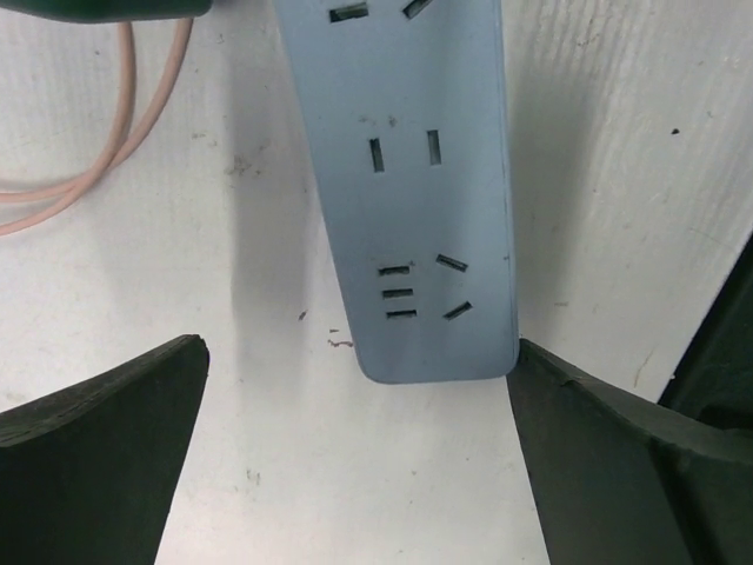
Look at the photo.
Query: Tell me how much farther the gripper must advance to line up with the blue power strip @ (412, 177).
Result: 10 millimetres
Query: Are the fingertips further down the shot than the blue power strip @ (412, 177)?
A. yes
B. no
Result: A
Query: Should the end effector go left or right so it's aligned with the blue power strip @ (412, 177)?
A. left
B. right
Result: B
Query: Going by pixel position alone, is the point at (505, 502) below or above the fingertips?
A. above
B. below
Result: B
